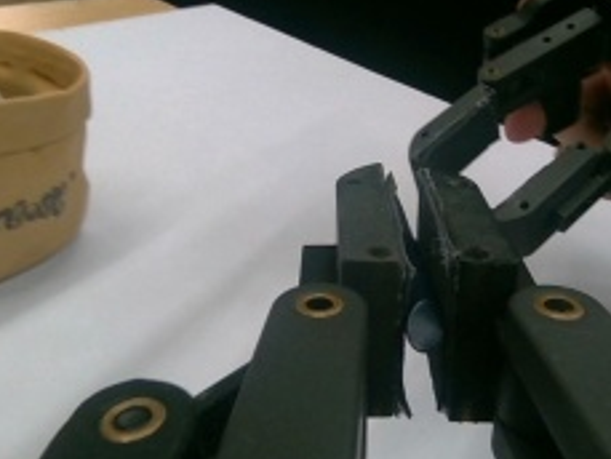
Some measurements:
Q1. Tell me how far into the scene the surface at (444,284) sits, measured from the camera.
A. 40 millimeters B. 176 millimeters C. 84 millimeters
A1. C

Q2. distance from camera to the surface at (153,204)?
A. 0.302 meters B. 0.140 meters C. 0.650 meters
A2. A

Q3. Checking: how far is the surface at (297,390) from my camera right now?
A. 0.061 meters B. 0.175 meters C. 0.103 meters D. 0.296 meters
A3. A

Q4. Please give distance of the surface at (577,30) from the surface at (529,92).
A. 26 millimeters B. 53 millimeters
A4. A

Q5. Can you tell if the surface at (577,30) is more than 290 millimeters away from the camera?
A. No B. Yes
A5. A

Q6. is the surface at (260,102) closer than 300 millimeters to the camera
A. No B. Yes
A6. A

